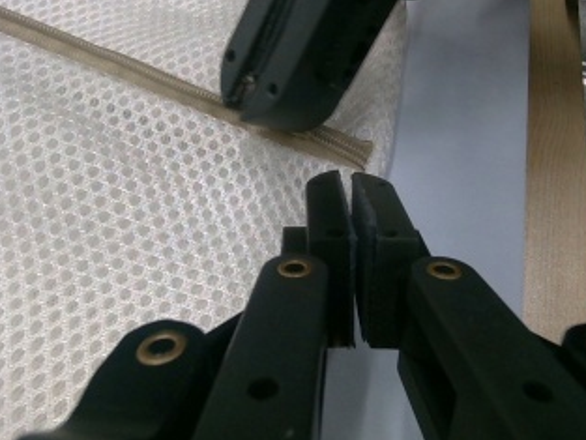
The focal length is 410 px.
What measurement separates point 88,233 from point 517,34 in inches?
6.73

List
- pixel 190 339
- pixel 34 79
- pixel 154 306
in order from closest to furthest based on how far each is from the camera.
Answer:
1. pixel 190 339
2. pixel 154 306
3. pixel 34 79

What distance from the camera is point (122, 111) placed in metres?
0.12

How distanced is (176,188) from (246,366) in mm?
77

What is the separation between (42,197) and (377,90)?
0.10m

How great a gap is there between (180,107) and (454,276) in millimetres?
94

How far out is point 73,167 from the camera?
0.375 ft

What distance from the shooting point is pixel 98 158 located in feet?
0.38

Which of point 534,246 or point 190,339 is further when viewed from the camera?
point 534,246

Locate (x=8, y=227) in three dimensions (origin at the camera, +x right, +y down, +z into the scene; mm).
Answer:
(-72, 2, 107)

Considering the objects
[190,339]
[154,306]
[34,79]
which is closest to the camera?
[190,339]

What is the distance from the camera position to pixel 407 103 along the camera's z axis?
0.14m

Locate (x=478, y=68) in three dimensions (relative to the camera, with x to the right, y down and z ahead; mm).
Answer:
(70, -57, 148)

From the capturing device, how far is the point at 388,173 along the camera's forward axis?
0.408ft

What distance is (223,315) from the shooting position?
9.7 centimetres

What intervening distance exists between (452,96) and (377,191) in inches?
3.22

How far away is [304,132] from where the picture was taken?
10.7 centimetres

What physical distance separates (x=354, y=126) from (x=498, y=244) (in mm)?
56

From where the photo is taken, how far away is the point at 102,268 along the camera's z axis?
0.10 meters

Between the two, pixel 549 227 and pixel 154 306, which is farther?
pixel 549 227

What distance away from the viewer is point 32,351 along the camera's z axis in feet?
0.31

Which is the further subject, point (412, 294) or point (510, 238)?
point (510, 238)

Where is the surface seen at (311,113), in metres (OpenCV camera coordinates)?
(0.005, -0.027, 0.102)
